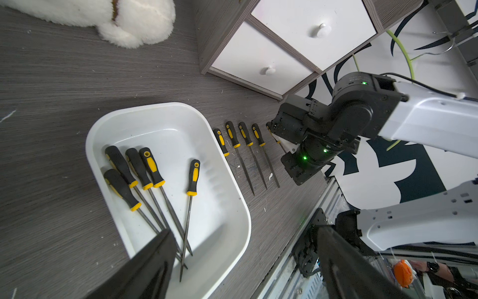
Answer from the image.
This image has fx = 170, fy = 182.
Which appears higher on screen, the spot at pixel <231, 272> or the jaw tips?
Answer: The jaw tips.
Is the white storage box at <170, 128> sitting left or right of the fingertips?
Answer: Left.
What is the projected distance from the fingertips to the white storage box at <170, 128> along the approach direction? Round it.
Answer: 22 centimeters.
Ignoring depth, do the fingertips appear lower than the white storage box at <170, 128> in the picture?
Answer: Yes.
